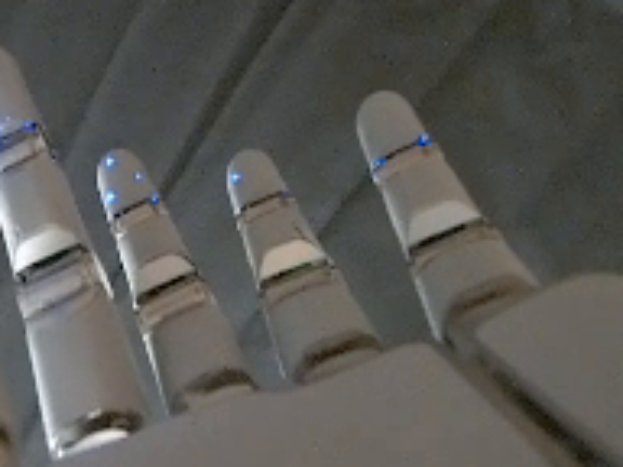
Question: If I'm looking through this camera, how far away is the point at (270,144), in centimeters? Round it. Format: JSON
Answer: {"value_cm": 51}

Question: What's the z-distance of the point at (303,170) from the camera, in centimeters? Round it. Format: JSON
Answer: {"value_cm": 52}

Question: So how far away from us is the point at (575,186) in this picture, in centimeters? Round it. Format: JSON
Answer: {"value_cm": 50}

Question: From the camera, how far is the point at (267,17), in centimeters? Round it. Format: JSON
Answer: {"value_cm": 50}

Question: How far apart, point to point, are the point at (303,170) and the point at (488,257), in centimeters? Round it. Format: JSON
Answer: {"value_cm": 39}

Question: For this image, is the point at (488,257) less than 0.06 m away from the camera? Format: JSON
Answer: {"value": false}

